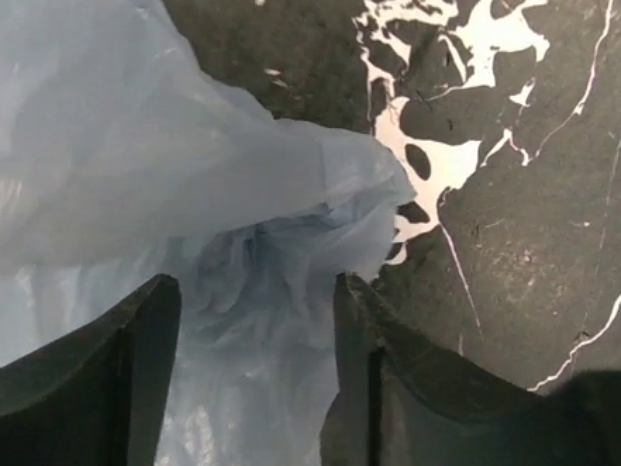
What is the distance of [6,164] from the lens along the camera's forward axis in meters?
0.15

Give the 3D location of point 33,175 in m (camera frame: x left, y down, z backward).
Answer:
(0.071, -0.015, -0.153)

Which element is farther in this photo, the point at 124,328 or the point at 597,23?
the point at 597,23

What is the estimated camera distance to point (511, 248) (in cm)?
16.0

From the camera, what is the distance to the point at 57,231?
159 millimetres

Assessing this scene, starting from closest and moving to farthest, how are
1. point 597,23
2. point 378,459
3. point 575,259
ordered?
point 378,459
point 597,23
point 575,259

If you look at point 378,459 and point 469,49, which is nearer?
point 378,459

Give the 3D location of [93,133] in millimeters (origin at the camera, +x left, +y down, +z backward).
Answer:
(55, -25, -150)

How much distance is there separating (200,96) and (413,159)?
56 millimetres

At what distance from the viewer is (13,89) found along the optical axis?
0.493 feet

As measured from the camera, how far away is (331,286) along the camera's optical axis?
166mm

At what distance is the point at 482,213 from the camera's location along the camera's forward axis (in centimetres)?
15.8

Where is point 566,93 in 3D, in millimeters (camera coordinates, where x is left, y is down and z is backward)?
(-60, -33, -145)

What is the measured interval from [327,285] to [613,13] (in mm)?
94

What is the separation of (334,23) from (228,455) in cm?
12.4

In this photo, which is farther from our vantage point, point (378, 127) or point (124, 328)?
point (378, 127)

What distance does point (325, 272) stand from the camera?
0.539 ft

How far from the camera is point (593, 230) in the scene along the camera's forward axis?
15.5cm

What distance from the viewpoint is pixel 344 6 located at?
14.5cm

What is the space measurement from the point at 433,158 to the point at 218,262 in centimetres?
6.2

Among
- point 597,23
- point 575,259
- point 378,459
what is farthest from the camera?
point 575,259

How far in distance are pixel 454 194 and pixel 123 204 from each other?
0.278 feet

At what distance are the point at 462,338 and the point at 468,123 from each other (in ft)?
0.20
